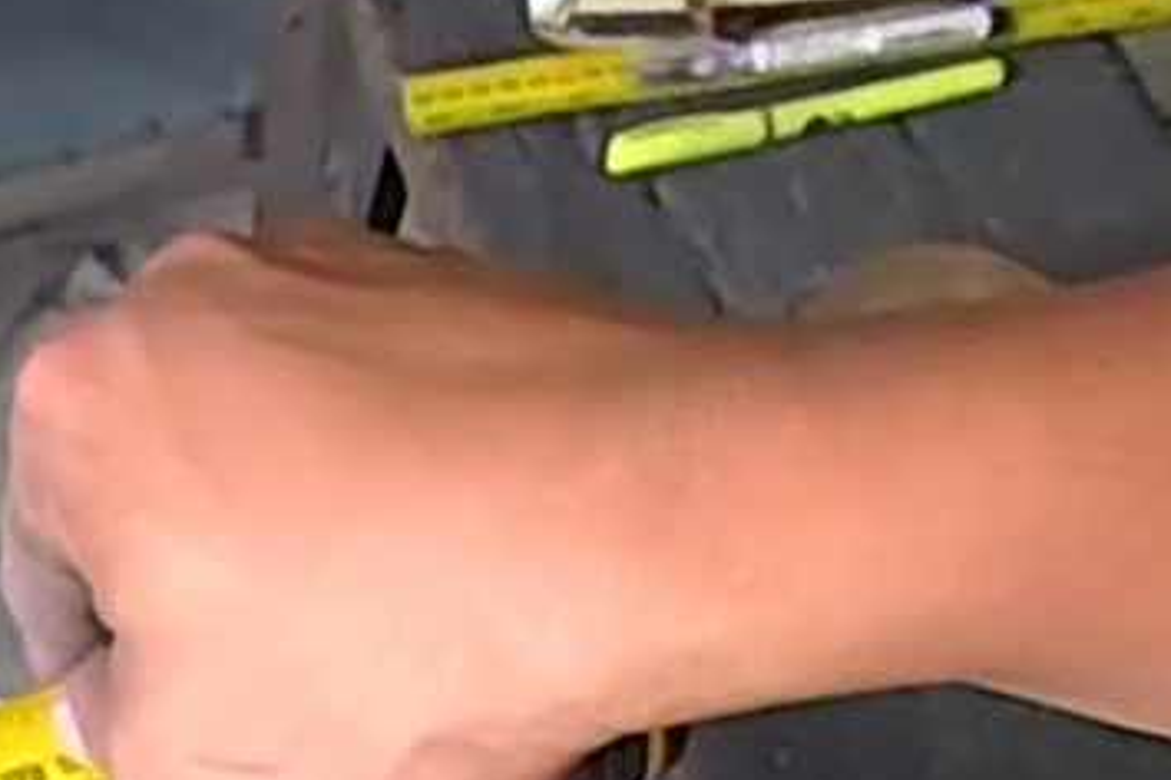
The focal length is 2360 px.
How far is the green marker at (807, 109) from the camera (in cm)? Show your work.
Edge pixels: (601, 158), (1011, 69)
Real span parallel to the image plane ≈ 14.4 cm
Span in the image = √((1011 − 601)² + (158 − 69)²) = 420 px
Depth = focal length × real span / span in the image = 2360 × 14.4 / 420 = 80.9 cm
